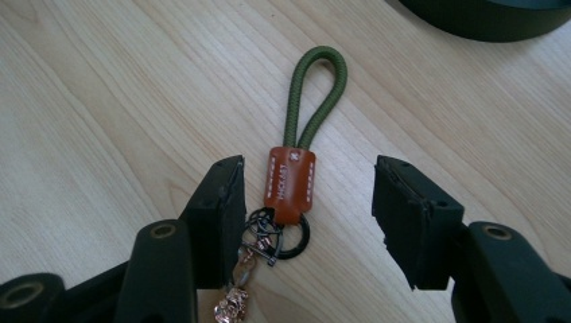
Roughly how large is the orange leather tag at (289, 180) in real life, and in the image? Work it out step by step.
Real size ~ 3.9 cm
Opposite edges: (286, 223), (292, 148)
Size in the image = sqrt((292 - 286)**2 + (223 - 148)**2) = 75 px
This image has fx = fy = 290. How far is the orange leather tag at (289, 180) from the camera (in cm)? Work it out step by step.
Depth = focal length * real size / size in the image = 290 * 3.9 / 75 = 15.1 cm
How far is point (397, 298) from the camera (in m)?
0.152
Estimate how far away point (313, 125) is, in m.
0.163
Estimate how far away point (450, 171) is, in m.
0.165
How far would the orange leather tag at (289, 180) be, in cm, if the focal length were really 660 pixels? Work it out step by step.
Depth = focal length * real size / size in the image = 660 * 3.9 / 75 = 34.3 cm
